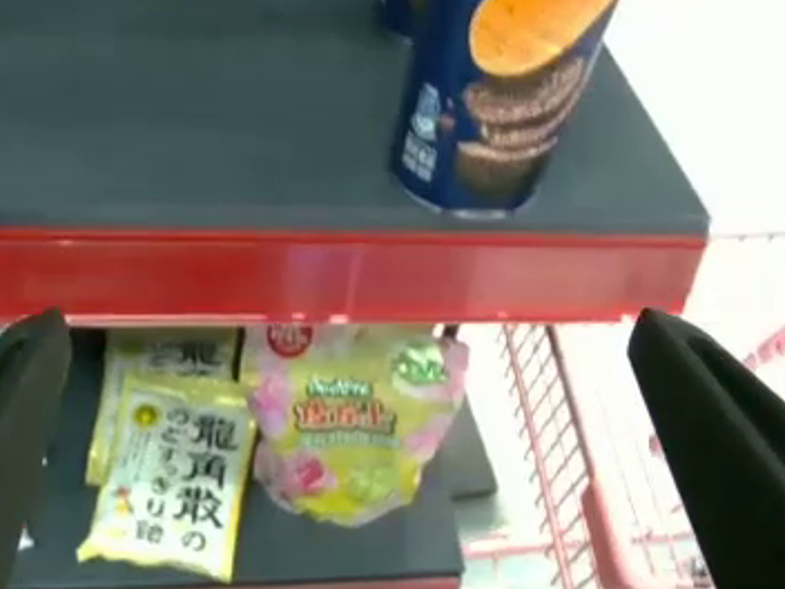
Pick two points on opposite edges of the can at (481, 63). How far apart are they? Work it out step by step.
Actual size ≈ 6.3 cm
Opposite edges: (417, 39), (575, 99)
Size in the image = sqrt((575 - 417)^2 + (99 - 39)^2) = 169 px
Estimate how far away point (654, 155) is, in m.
0.345
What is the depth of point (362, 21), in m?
0.404
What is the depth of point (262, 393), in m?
0.587
